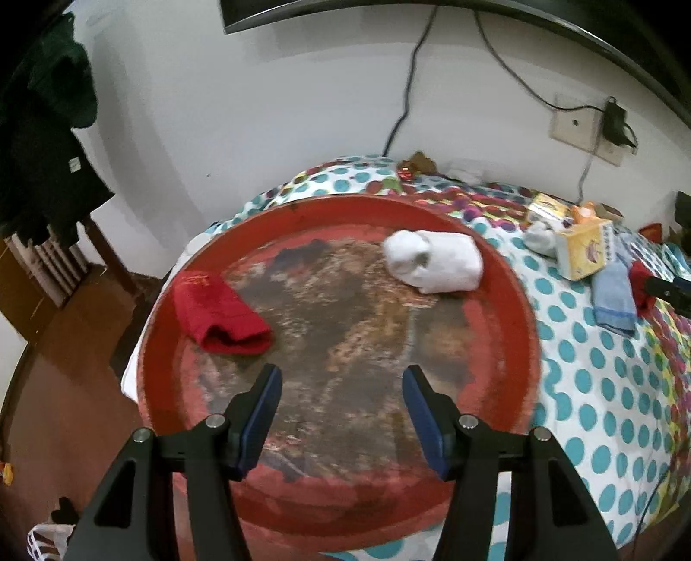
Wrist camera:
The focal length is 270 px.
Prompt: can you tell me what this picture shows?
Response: two dark grippers reach over a big round tray holding a red cloth and a white one, on a table with a dotted cover and some clutter off to the right.

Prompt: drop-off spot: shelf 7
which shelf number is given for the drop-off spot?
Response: it's shelf 7.

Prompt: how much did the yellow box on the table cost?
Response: i can't tell its price from a photo.

Prompt: For the grey cloth at 539,238 and the big round red tray at 529,310, whose distance to the camera is larger? Answer in JSON.
Response: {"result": "grey cloth"}

Prompt: Let's figure out how wide the rolled white cloth at 434,261 is. In metres, please. A rough figure will do. Answer in JSON.
Response: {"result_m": 0.06}

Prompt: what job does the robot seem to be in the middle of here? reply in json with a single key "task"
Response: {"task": "handling or sorting small rolled or folded cloth items"}

